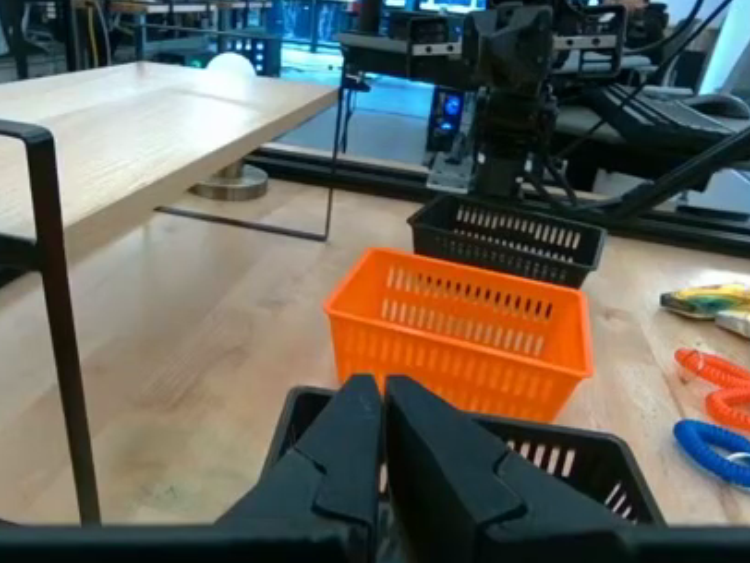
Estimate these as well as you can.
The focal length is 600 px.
Input: For someone standing in front of the camera and facing it, is the black basket at pixel (x=580, y=456) to their left or right?
Output: left
Input: Does the left side of the frame lie nearer to the black basket at pixel (x=580, y=456) than the right side does?
Output: no
